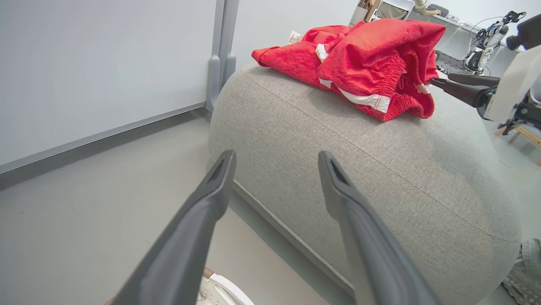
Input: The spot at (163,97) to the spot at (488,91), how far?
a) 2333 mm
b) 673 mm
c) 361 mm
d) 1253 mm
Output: b
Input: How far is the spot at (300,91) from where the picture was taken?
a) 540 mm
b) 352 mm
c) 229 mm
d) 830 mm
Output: b
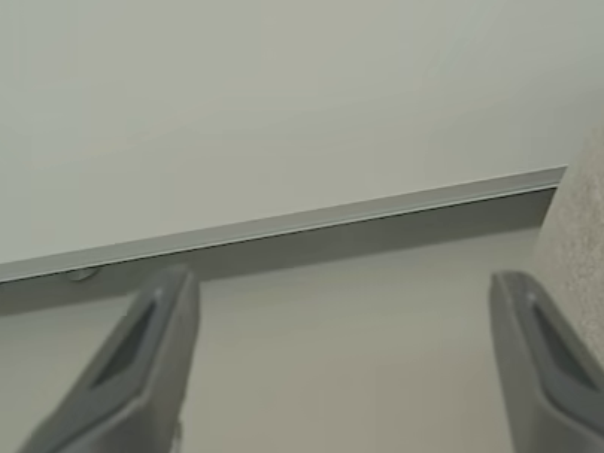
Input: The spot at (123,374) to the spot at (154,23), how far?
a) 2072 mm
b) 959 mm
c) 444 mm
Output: c
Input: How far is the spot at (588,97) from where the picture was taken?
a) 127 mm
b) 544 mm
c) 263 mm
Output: b
